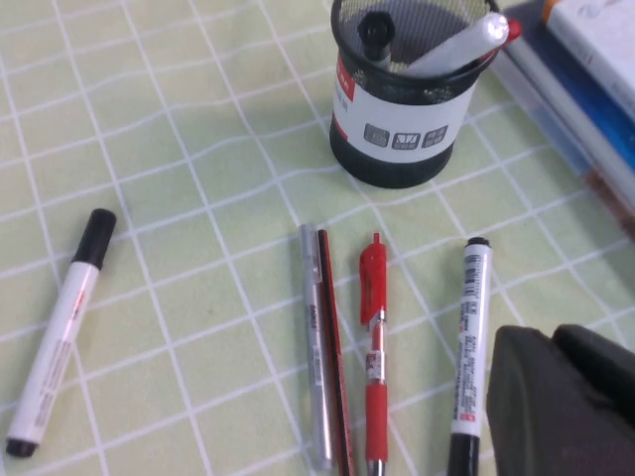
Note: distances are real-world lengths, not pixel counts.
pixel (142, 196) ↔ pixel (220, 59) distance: 13 cm
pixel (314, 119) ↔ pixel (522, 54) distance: 14 cm
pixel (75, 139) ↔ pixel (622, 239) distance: 35 cm
